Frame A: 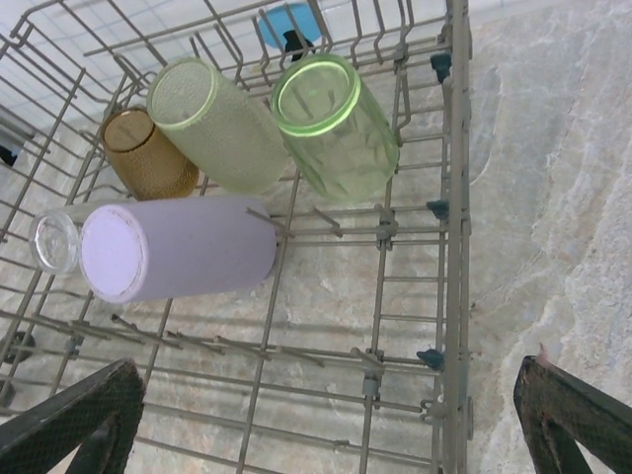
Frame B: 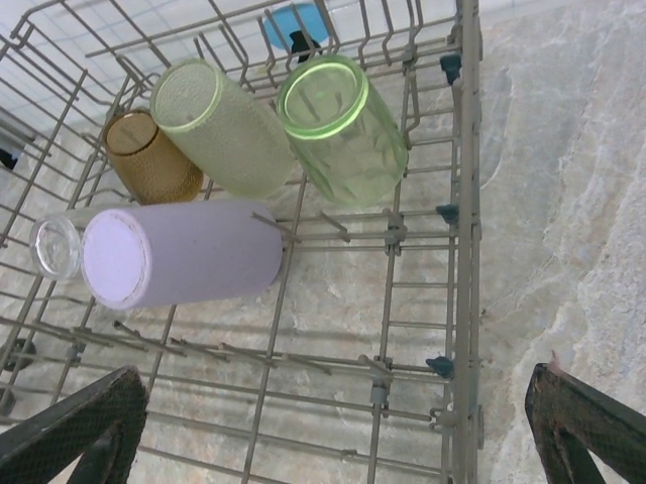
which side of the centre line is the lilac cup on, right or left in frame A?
left
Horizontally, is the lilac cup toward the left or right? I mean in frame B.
left
